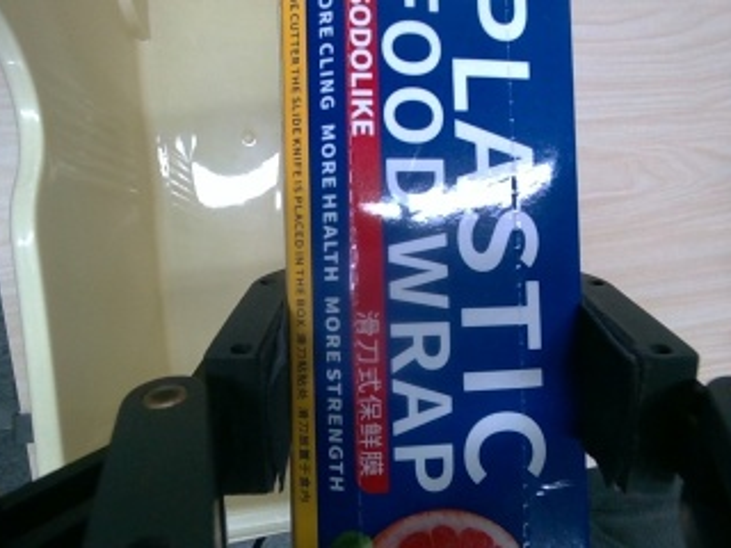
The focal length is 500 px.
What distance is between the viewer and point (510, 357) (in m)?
0.086

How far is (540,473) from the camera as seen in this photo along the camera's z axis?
0.277 ft

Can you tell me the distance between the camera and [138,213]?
32.2cm

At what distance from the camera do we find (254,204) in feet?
1.197

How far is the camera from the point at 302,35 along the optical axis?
0.087 metres

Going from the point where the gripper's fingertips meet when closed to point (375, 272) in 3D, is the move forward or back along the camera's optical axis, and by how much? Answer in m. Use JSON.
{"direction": "back", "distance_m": 0.028}

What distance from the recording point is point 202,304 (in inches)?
14.20

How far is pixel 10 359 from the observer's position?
3.332 ft

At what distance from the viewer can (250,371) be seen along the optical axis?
71mm

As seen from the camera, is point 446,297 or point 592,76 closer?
point 446,297

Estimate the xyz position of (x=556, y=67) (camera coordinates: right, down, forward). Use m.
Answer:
(0.035, -0.038, 0.089)

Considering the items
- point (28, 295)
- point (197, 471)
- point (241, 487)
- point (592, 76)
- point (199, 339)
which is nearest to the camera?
point (197, 471)

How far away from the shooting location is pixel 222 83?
0.355m

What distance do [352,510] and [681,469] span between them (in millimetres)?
50

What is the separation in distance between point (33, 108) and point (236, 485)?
210 millimetres

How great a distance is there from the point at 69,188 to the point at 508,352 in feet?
0.741

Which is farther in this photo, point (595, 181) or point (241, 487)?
point (595, 181)

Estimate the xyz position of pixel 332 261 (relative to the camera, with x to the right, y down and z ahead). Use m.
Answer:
(-0.006, -0.002, 0.085)

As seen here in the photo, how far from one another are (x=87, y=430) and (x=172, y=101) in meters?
0.228

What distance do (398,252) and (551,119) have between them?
0.037 m

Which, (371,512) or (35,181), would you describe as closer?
(371,512)

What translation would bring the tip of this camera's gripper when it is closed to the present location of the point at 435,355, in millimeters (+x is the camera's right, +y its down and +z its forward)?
(0, 6, -29)

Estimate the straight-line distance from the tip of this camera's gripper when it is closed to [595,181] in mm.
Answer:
349

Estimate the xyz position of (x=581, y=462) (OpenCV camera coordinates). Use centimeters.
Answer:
(3.8, 3.3, 8.5)

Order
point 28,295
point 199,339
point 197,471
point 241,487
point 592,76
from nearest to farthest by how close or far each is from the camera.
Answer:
point 197,471 → point 241,487 → point 28,295 → point 199,339 → point 592,76

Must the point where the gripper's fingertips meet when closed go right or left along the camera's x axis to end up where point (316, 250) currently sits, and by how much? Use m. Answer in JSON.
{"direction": "left", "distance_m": 0.021}

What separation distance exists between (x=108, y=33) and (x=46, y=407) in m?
0.228
